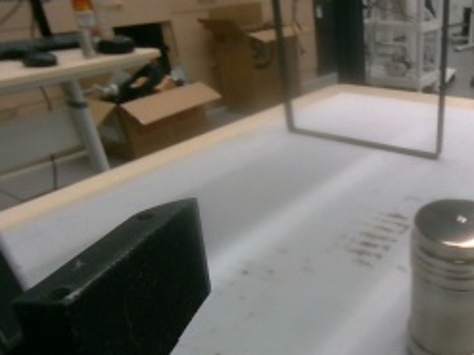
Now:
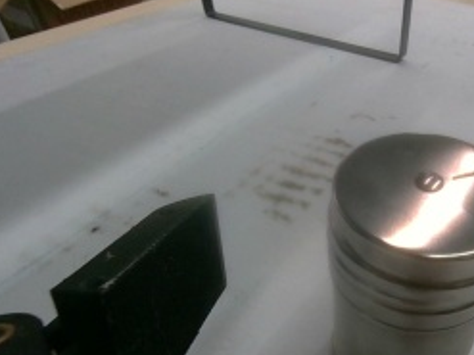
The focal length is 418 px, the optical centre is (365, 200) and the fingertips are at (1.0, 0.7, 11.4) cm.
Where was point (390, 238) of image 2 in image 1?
[444, 241]
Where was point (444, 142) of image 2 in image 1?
[467, 201]
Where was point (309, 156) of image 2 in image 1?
[378, 225]
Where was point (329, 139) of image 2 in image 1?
[390, 214]
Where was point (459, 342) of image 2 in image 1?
out of view
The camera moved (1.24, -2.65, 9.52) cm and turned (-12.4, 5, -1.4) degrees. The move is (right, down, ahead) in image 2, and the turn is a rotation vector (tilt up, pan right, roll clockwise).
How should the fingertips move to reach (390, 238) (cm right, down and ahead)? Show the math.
In image 1: (444, 241)
Lens distortion: small
Corrected for the turn = (444, 241) rotated by (12.4, -5, 1.4) degrees = (407, 152)
Shift in y = 152 - 238 = -86 px
Pixels from centre = 152 - 200 = -48 px
Depth = (focal length * move down - pixels from centre * move ahead) / shift = (418 * (-2.65) - (-48) * 9.52) / (-86) = (-1107.7 - (-456.96)) / (-86) = -650.74 / (-86) = 7.6 cm
Right of the camera = (x - centre x) * depth / focal length = (390 - 365) * 7.6 / 418 = 0.5 cm
Down from the camera = (y - centre y) * depth / focal length = (238 - 200) * 7.6 / 418 = 0.7 cm
Offset = (right, down, depth) - fingertips = (0.5, 0.7, 7.6) - (1.0, 0.7, 11.4) = (-0.5, 0.0, -3.8) cm
Between the fingers? maybe
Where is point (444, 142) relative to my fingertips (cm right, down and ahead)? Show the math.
In image 1: (467, 201)
Lens distortion: small
Corrected for the turn = (467, 201) rotated by (12.4, -5, 1.4) degrees = (432, 112)
Shift in y = 112 - 142 = -30 px
Pixels from centre = 112 - 200 = -88 px
Depth = (focal length * move down - pixels from centre * move ahead) / shift = (418 * (-2.65) - (-88) * 9.52) / (-30) = (-1107.7 - (-837.76)) / (-30) = -269.94 / (-30) = 9.0 cm
Right of the camera = (x - centre x) * depth / focal length = (444 - 365) * 9.0 / 418 = 1.7 cm
Down from the camera = (y - centre y) * depth / focal length = (142 - 200) * 9.0 / 418 = -1.2 cm
Offset = (right, down, depth) - fingertips = (1.7, -1.2, 9.0) - (1.0, 0.7, 11.4) = (0.7, -1.9, -2.4) cm
Between the fingers? no
